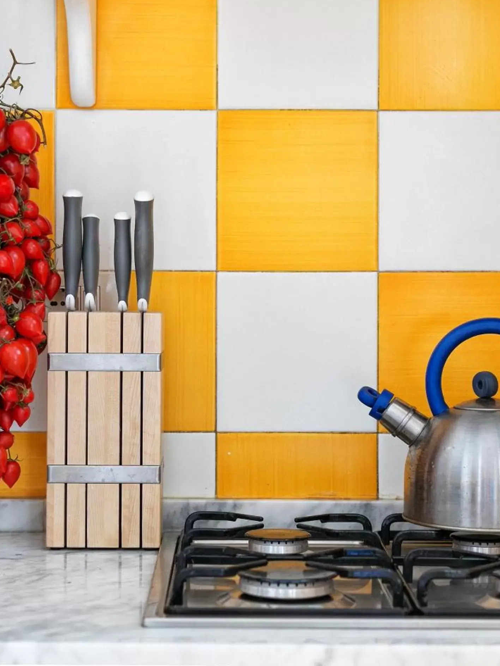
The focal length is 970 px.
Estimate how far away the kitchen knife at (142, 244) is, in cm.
139.3
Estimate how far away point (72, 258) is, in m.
1.41
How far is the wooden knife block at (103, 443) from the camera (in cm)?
137.5
